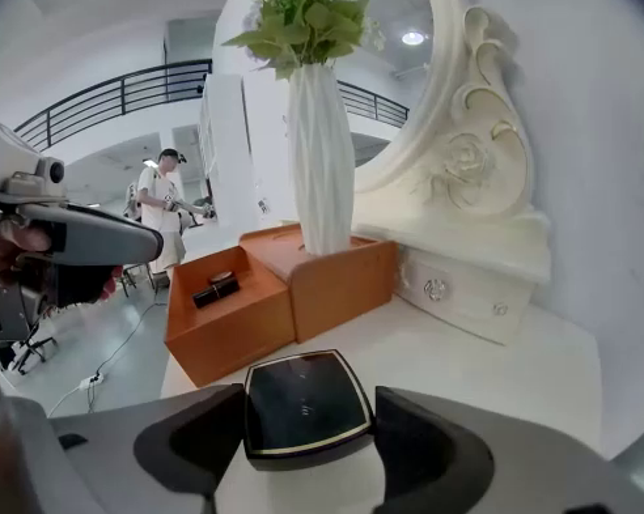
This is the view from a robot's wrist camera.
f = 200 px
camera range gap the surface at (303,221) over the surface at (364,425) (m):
0.145
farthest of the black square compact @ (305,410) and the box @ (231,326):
box
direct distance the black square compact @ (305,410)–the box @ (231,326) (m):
0.090
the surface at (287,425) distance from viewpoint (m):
0.077
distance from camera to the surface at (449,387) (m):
0.123
